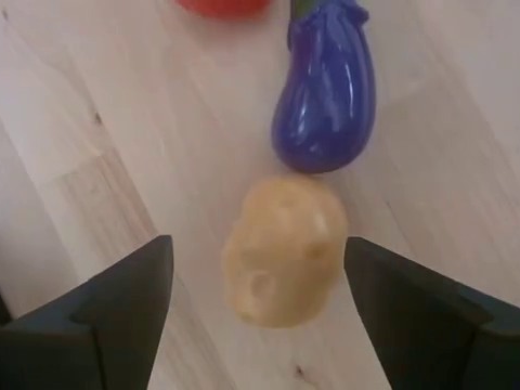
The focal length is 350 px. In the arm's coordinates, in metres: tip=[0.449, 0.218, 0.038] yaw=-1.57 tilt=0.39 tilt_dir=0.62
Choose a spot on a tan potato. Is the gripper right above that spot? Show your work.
Tan potato: pixel (284, 263)
Where the gripper would land: (271, 248)
Offset right in the picture: about 0.004 m
Offset up in the picture: about -0.005 m
Picture right, in the arm's axes = (cos(yaw), sin(yaw)) = (cos(-1.57), sin(-1.57)) = (0.001, -1.000)
Picture up, in the arm's axes = (-sin(yaw), cos(yaw)) = (1.000, 0.001)
Move = offset right * picture right + offset up * picture up = 0.004 * (0.001, -1.000) + (-0.005) * (1.000, 0.001) = (-0.005, -0.004) m
Target = tip + move = (0.449, 0.218) + (-0.005, -0.004) = (0.444, 0.214) m
Length of the move = sqrt((-0.005)^2 + (-0.004)^2) = 0.006 m
Lined up (within 0.02 m)? 0.006 < 0.02, so yes
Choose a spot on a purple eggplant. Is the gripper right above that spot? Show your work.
Purple eggplant: pixel (328, 98)
Where the gripper would land: (271, 248)
Offset right in the picture: about 0.017 m
Offset up in the picture: about 0.049 m
Picture right, in the arm's axes = (cos(yaw), sin(yaw)) = (cos(-1.57), sin(-1.57)) = (0.001, -1.000)
Picture up, in the arm's axes = (-sin(yaw), cos(yaw)) = (1.000, 0.001)
Move = offset right * picture right + offset up * picture up = 0.017 * (0.001, -1.000) + 0.049 * (1.000, 0.001) = (0.049, -0.017) m
Target = tip + move = (0.449, 0.218) + (0.049, -0.017) = (0.498, 0.201) m
Length of the move = sqrt(0.049^2 + (-0.017)^2) = 0.052 m
Lined up (within 0.02 m)? 0.052 >= 0.02, so no
